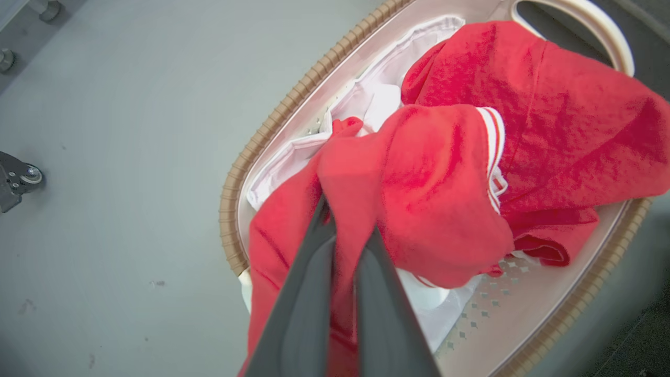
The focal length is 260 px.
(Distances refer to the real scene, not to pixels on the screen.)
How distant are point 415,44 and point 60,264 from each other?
0.51 m

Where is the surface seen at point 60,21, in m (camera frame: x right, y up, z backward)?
(-0.421, 0.240, -0.354)

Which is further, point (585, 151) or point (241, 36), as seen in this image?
point (241, 36)

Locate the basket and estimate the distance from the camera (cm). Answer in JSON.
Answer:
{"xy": [261, 136], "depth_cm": 17.5}

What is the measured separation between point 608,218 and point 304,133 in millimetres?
234

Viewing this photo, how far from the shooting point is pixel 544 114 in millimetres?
165

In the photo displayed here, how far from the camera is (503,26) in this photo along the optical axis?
0.17 metres

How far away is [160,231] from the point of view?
318mm

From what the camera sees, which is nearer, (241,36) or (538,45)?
(538,45)

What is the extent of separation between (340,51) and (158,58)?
0.31 metres

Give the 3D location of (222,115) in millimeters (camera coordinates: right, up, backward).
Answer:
(-149, 83, -331)

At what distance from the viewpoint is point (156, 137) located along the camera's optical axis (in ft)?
1.08

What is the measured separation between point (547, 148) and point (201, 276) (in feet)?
1.23

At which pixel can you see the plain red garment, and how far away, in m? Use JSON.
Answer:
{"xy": [576, 120], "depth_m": 0.156}

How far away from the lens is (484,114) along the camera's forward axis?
0.14 meters

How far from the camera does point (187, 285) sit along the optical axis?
31.1cm

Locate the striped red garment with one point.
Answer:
[445, 199]

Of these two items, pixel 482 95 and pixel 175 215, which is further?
pixel 175 215

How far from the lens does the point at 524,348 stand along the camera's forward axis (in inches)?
6.27

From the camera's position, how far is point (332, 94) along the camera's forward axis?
20.8 cm
